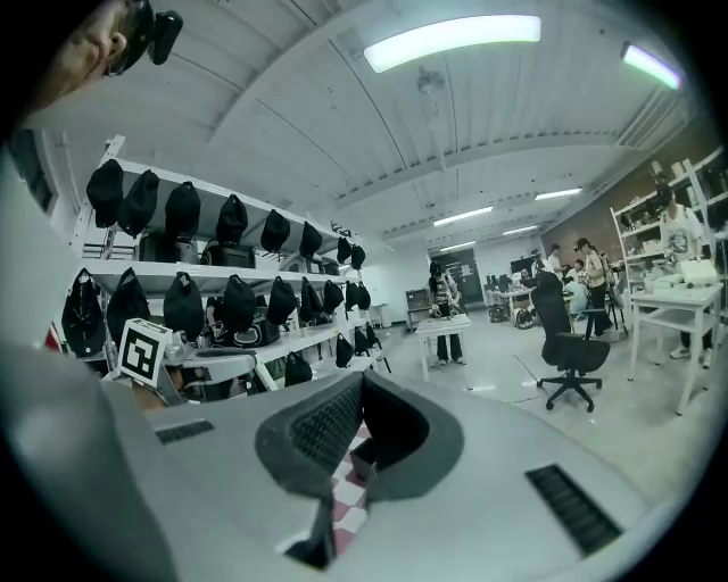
For my depth test, please say which of the spot at x=243, y=264 and the spot at x=478, y=262 is the farther object. Reply in plain English.
Answer: Ranking the spot at x=243, y=264 and the spot at x=478, y=262 by depth, the farther comes out as the spot at x=478, y=262.
Estimate the camera's range to the spot at x=220, y=395. Reply in plain English.
Answer: The distance between the lens and the spot at x=220, y=395 is 0.19 meters.
Next, the distance between the spot at x=501, y=359 and the spot at x=425, y=194. Reply in plain English.
Answer: In the real scene, the spot at x=501, y=359 and the spot at x=425, y=194 are separated by 2.97 meters, point to point.
In this picture, how far from the camera is the spot at x=471, y=148? Reply in plain English.
Answer: The camera sees the spot at x=471, y=148 at a depth of 1.65 meters.
please estimate depth for the spot at x=482, y=363
Reply in plain English.
Answer: In camera coordinates, the spot at x=482, y=363 has a depth of 2.07 meters.
Which is the more faraway one, the spot at x=425, y=194 or the spot at x=501, y=359? Reply in plain English.
Answer: Comparing the spot at x=501, y=359 and the spot at x=425, y=194, the more distant object is the spot at x=425, y=194.
Any idea how far the spot at x=478, y=262 is from the spot at x=220, y=395? Reply in plain English.
Answer: The segment joining the spot at x=478, y=262 and the spot at x=220, y=395 has a length of 5.59 meters.
